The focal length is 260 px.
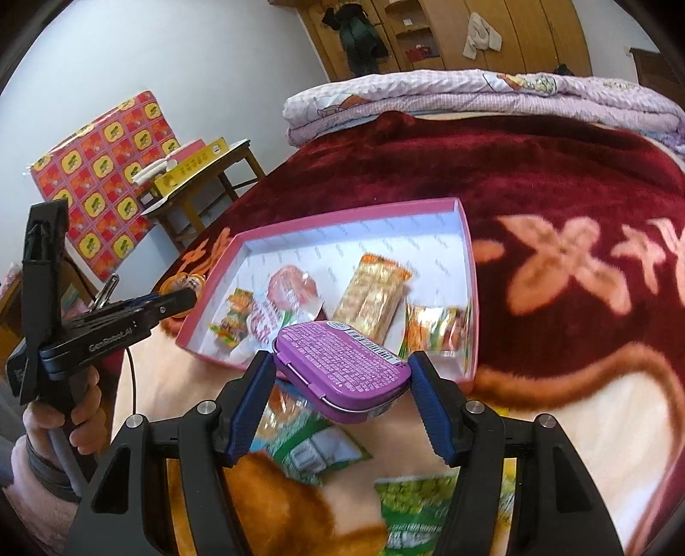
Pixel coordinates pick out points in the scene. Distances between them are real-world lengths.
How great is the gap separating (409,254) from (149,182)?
4.755 feet

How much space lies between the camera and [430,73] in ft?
2.18

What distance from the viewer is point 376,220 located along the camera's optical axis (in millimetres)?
264

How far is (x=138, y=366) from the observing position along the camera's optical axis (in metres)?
0.30

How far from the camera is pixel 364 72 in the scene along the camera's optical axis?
227.1 centimetres

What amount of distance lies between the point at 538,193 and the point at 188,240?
1.51 meters

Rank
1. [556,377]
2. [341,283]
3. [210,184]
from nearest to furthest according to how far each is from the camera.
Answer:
[556,377], [341,283], [210,184]

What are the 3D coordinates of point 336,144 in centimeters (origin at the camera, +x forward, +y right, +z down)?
(67.9, -2.1, -41.2)

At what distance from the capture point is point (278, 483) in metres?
0.15

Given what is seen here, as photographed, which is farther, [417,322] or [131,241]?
[131,241]

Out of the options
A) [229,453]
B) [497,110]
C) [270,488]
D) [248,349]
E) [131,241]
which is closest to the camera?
[229,453]

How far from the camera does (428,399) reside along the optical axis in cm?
8.5

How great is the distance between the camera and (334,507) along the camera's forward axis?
126 mm

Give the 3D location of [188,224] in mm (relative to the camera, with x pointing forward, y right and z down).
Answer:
(1305, -905, -365)

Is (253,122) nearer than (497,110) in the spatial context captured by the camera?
No

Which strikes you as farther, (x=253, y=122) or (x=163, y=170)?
(x=253, y=122)

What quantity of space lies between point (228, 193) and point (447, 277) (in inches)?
67.20

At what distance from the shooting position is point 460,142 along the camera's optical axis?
431mm

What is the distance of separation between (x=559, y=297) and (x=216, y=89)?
7.049ft

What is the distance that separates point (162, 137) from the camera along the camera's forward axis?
3.531 feet

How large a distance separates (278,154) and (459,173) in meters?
2.05

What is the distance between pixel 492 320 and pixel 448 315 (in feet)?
0.14

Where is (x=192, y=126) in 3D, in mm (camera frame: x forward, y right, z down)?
(1250, -972, -1036)
